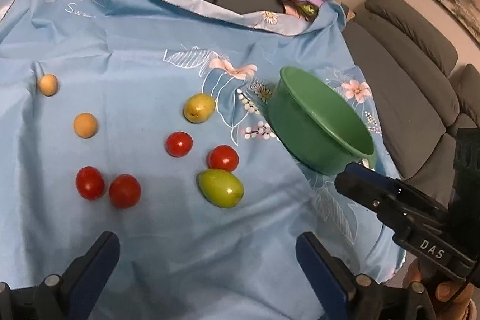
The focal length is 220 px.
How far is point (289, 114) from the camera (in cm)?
27.7
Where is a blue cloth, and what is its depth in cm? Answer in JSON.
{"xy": [206, 293], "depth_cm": 14.9}
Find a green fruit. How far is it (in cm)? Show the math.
Location: (222, 189)
Edges: (204, 171), (237, 203)
Size in pixels = sqrt((237 - 204)**2 + (203 - 171)**2) = 46 px
True size ~ 4.4 cm
Distance from the camera = focal length * true size / size in pixels = 220 * 4.4 / 46 = 21.0 cm
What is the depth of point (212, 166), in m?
0.229
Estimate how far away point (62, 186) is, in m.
0.164
